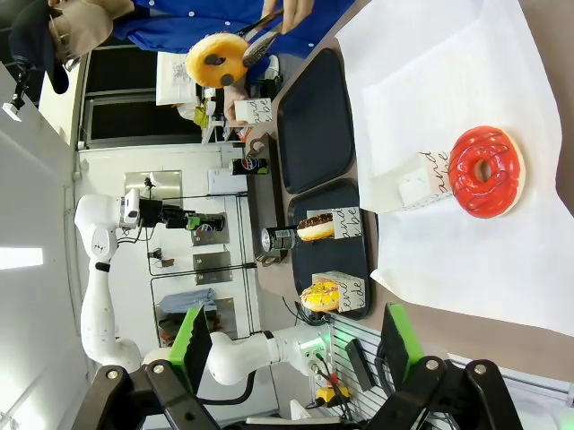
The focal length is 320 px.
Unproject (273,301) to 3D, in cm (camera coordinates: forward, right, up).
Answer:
(422.9, -19.4, -106.6)

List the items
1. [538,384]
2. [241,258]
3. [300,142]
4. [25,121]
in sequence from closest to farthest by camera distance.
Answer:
[538,384], [300,142], [25,121], [241,258]

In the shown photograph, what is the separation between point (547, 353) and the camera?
0.240 metres

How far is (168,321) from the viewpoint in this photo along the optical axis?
4.288m

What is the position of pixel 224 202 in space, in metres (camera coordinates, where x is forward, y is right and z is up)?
(4.565, -0.898, 0.277)

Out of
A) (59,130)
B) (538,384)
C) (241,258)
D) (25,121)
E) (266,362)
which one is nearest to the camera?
(538,384)

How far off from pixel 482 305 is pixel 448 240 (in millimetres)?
92

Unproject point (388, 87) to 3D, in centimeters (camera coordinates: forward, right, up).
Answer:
(44.0, 15.1, 20.0)

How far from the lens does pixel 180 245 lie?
4486 millimetres

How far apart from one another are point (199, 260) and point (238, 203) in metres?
1.017

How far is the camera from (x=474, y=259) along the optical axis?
13.22 inches

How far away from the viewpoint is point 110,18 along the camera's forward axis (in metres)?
0.532

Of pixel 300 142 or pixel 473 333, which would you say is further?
pixel 300 142

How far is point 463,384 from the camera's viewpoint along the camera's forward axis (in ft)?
0.273

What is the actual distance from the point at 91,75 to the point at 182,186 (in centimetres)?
242.0

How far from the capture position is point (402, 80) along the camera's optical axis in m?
0.414

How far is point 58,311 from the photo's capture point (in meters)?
2.971

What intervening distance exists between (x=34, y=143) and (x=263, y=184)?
126.90 inches

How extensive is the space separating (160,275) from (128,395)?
474.3cm

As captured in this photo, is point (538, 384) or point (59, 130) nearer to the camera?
point (538, 384)

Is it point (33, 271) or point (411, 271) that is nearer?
point (411, 271)

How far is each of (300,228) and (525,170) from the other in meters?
0.388

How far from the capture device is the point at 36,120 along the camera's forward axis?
2.700 meters
